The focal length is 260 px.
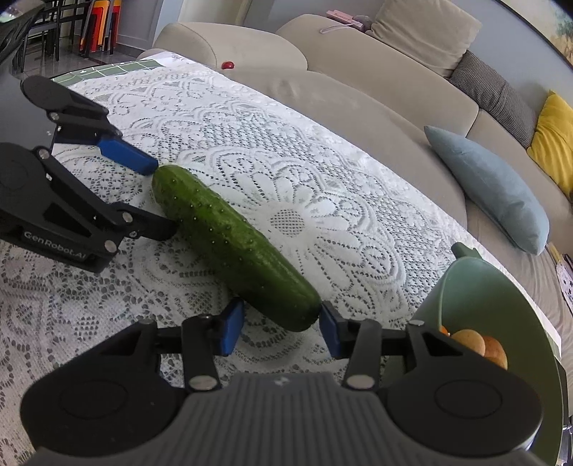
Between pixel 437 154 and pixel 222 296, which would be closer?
pixel 222 296

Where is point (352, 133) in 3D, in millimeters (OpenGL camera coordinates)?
(140, 215, -494)

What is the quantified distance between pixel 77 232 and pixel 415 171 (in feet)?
1.846

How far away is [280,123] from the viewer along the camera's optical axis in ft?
1.304

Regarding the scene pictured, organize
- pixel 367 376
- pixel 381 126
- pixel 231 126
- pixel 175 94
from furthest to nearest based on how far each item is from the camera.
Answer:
pixel 381 126 > pixel 175 94 > pixel 231 126 > pixel 367 376

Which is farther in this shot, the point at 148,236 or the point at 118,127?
the point at 118,127

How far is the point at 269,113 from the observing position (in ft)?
1.349

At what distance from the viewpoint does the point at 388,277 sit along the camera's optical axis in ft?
0.787

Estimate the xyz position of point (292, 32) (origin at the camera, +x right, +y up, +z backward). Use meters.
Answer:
(0.050, 0.987, -0.989)

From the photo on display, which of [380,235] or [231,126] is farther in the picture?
[231,126]

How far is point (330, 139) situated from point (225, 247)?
1.137ft

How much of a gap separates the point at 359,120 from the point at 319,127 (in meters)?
0.174

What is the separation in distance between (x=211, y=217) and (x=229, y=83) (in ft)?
1.478

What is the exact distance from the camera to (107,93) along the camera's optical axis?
304 millimetres

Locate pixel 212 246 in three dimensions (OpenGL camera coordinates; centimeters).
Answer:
(-3.8, -0.2, -14.3)

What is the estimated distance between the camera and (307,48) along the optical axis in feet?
3.259

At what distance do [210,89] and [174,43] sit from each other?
1.392ft

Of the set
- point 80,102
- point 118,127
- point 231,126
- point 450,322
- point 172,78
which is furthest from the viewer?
point 172,78

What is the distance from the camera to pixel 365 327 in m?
0.089

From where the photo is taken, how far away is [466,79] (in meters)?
0.813

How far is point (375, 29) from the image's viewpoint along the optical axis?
900 mm

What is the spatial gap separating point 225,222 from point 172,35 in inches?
32.76

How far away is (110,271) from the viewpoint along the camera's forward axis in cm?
15.1
